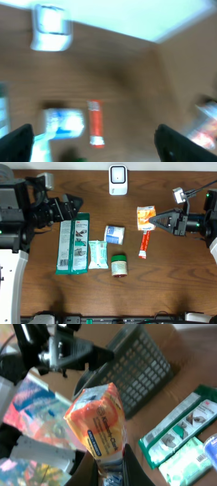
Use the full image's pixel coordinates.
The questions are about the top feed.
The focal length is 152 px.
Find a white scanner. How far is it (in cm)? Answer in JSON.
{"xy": [52, 27], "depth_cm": 44.7}
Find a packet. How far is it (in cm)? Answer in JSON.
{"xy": [213, 126], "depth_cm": 21.2}
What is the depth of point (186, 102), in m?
0.905
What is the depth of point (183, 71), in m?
0.913
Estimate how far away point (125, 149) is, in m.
0.551
